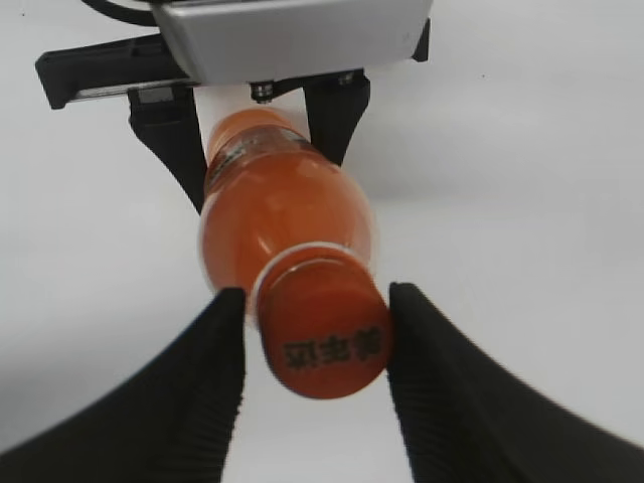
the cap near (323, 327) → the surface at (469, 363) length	2.8 centimetres
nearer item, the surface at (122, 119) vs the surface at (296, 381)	The surface at (296, 381)
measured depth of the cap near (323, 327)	9.8 centimetres
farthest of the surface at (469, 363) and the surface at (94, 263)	The surface at (94, 263)
